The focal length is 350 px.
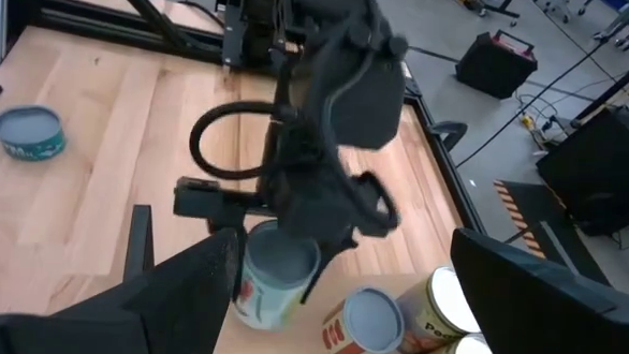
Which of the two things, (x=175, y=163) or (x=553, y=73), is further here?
(x=553, y=73)

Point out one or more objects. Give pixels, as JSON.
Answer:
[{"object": "teal band", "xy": [28, 131]}]

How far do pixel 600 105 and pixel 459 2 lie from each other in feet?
7.885

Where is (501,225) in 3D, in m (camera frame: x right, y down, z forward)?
(1.129, 0.294, 2.066)

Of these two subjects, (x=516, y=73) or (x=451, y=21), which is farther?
(x=451, y=21)

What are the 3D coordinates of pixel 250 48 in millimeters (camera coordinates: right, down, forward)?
(-118, -238, 649)

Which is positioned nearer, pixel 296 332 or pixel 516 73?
pixel 296 332

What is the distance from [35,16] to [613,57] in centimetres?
656.4

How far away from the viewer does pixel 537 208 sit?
2.245m

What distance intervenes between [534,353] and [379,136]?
15.6cm

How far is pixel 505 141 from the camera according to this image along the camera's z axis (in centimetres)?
274.6

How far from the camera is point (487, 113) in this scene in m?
2.952

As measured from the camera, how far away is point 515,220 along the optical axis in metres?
2.126

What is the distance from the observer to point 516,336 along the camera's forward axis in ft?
0.255

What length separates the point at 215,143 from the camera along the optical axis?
53.7 centimetres

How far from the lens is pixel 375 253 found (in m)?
0.511

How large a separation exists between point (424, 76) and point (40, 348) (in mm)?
3206

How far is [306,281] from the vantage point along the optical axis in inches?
11.74
